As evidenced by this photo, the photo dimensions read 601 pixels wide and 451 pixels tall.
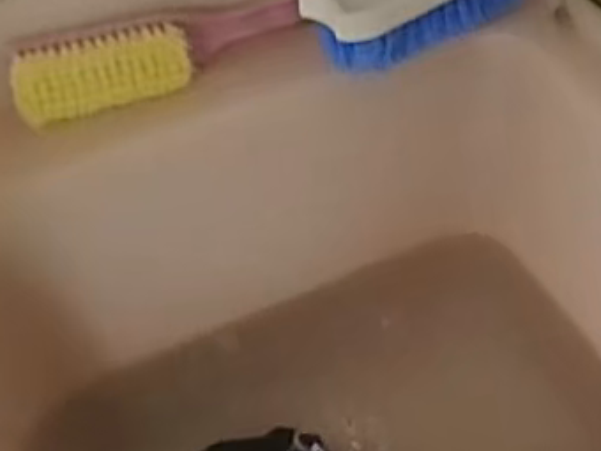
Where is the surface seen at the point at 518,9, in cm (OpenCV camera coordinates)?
(13.2, -13.0, 60.7)

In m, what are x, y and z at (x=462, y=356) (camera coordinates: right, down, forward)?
(0.096, 0.078, 0.604)

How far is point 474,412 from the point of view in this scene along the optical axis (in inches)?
23.53

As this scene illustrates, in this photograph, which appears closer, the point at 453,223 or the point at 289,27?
the point at 289,27

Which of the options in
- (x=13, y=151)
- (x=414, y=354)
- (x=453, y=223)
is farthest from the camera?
(x=453, y=223)

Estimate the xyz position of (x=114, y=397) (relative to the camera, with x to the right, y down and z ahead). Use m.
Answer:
(-0.103, 0.095, 0.581)

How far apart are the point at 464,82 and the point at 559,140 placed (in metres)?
0.075

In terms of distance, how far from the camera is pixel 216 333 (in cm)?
60.3

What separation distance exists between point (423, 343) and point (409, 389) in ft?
0.093

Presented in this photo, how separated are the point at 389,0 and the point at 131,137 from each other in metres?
0.162

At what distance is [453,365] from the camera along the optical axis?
1.979 feet

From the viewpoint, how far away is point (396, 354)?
0.607 meters

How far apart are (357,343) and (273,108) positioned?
0.489 ft

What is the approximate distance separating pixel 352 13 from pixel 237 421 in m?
0.241

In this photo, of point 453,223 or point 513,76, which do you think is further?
point 453,223

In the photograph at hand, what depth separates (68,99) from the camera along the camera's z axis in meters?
0.554

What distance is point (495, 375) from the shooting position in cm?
60.0

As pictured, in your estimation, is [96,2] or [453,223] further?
[453,223]

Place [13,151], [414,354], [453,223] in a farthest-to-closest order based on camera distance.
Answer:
[453,223], [414,354], [13,151]

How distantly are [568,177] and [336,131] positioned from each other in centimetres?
14.8

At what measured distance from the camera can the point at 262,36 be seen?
0.585m

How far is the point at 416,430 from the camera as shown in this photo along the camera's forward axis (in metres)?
0.598

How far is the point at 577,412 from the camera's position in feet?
1.924
